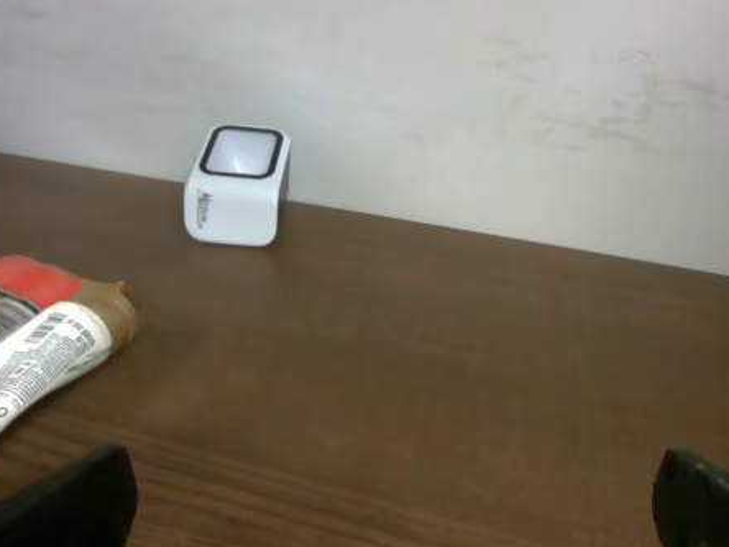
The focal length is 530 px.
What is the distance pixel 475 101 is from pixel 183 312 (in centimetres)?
36.2

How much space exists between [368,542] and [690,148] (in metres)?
0.506

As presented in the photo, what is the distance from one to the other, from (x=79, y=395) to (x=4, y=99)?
0.517 metres

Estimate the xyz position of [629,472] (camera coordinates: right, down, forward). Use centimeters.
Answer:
(16.6, 12.4, 32.1)

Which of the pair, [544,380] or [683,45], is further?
[683,45]

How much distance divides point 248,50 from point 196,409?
0.411m

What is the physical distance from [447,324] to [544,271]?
0.534 ft

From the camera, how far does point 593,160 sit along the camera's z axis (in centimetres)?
56.1

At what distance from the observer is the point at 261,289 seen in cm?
47.6

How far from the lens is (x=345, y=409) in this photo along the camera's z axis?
1.155 ft

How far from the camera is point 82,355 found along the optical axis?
0.331m

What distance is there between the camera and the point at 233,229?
532 mm

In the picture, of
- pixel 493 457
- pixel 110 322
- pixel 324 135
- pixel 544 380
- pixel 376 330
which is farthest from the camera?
pixel 324 135

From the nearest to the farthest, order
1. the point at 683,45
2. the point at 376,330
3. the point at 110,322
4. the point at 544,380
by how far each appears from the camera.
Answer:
the point at 110,322
the point at 544,380
the point at 376,330
the point at 683,45

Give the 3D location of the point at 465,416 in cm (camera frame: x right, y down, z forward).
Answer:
(6.8, 9.6, 35.4)

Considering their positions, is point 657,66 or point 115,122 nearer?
point 657,66

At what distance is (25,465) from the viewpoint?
0.966 ft

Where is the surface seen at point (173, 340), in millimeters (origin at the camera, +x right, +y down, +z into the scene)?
(-141, 50, 402)

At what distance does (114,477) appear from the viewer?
90 millimetres

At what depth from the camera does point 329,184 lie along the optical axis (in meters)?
0.640

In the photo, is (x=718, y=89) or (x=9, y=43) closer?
(x=718, y=89)

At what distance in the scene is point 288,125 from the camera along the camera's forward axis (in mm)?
617

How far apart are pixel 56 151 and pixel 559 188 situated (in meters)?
0.622
